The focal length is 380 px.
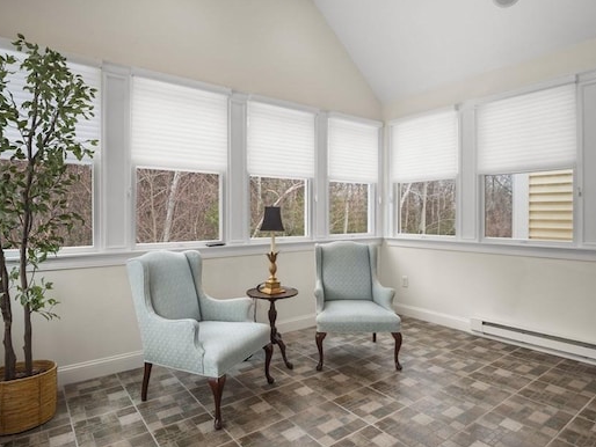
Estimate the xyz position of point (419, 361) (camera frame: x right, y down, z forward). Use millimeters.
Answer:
(1077, 1231, 3350)

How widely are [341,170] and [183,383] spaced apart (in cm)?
301

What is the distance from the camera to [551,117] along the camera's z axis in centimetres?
359

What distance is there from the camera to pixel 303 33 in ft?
14.1

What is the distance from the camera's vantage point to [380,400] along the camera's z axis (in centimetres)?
267

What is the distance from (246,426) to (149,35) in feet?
10.4

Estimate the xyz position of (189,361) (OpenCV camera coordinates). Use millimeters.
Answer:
(-702, 898, 2446)

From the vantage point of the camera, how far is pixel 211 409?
8.34 ft

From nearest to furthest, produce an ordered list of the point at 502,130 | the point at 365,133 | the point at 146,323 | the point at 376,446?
the point at 376,446, the point at 146,323, the point at 502,130, the point at 365,133

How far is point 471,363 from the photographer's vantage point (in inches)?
131

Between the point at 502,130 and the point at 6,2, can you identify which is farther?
the point at 502,130

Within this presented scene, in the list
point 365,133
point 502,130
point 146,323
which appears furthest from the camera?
point 365,133

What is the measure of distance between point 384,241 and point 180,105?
3067 mm

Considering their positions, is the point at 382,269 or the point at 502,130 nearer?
the point at 502,130

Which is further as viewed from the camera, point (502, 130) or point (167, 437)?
point (502, 130)

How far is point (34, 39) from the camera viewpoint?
9.09 ft

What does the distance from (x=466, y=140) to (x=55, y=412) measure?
4469mm

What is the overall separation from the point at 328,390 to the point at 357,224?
2629mm

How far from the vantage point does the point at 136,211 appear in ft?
10.7

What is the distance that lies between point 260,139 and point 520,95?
264cm

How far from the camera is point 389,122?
506cm

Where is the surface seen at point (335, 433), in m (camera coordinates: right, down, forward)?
(0.23, 1.26, 2.25)

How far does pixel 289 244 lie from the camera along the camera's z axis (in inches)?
165
